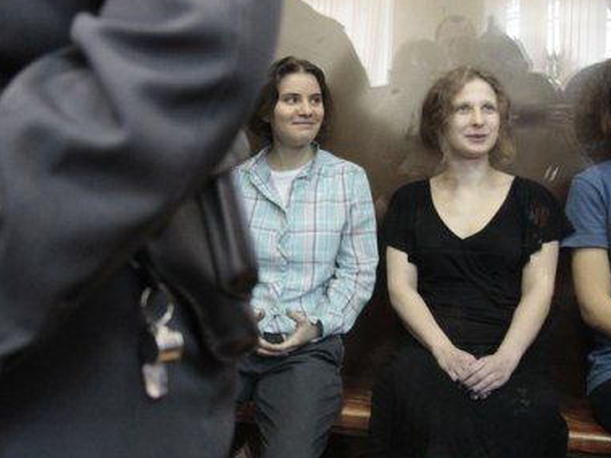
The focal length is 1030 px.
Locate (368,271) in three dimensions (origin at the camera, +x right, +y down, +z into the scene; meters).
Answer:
(0.14, 0.10, 2.31)

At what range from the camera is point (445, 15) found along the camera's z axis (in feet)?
8.02

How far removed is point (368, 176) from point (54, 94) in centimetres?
198

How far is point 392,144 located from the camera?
2462 mm

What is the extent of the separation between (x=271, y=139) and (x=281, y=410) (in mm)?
637

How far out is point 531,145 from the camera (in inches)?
92.4

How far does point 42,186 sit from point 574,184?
1942mm

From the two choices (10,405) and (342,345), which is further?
(342,345)

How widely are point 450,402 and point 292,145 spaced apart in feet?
2.28

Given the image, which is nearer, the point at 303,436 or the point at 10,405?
the point at 10,405

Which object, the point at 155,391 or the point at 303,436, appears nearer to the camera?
the point at 155,391

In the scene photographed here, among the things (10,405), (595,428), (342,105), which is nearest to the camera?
(10,405)

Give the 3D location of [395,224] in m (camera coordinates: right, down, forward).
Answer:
(0.20, -0.01, 2.33)

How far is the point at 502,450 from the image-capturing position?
205 centimetres

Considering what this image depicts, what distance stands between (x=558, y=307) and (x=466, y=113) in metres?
0.49

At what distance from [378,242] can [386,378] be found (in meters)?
0.31

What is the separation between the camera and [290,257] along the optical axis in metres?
2.31

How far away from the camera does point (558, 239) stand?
7.25ft

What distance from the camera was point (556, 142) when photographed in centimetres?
234

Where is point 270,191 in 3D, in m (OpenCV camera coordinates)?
(-0.08, -0.09, 2.35)

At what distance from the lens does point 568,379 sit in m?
2.11

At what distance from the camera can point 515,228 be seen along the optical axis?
2208 mm

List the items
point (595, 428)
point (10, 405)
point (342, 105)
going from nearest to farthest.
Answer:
1. point (10, 405)
2. point (595, 428)
3. point (342, 105)
